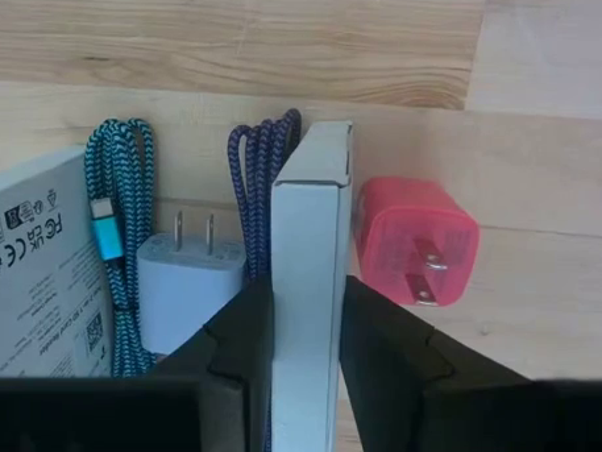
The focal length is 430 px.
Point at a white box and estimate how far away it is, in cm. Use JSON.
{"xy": [312, 183], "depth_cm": 8.5}
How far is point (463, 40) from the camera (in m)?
0.147
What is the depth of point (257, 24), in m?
0.153
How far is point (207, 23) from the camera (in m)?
0.155
